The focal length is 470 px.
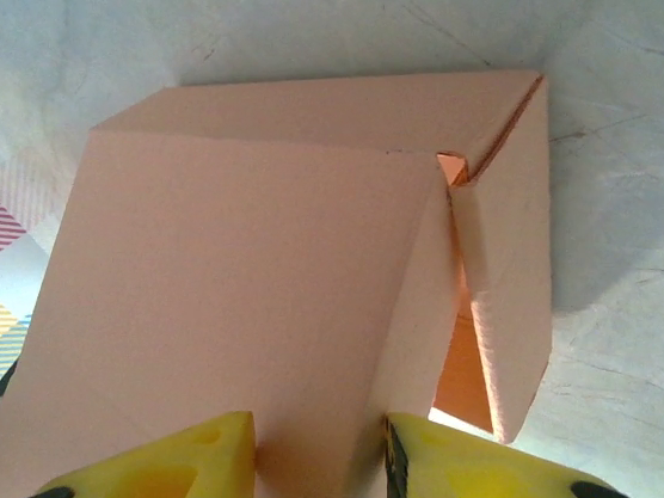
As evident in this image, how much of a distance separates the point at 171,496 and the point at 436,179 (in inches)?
2.77

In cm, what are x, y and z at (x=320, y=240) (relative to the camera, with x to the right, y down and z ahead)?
(-0.2, -0.2, 10.0)

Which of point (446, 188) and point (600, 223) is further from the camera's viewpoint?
point (600, 223)

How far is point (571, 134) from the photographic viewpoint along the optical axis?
0.12 meters

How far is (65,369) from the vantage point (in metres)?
0.16

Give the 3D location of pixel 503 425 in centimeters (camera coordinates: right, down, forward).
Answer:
(5.2, 5.3, 14.2)

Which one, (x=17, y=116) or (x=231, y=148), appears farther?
(x=17, y=116)

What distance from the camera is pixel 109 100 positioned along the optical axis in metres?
0.23

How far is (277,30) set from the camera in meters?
0.15

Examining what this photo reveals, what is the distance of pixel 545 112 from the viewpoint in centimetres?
11.1

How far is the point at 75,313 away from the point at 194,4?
0.373ft

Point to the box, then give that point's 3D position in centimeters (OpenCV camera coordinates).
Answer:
[258,294], at (-1.7, 1.1, 10.8)

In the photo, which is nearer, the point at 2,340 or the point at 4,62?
the point at 4,62

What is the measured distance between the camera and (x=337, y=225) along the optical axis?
0.323ft

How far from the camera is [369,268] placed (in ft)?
0.30

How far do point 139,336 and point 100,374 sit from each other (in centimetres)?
2.3

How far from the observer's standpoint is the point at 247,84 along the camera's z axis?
16.0cm

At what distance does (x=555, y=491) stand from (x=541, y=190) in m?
0.08
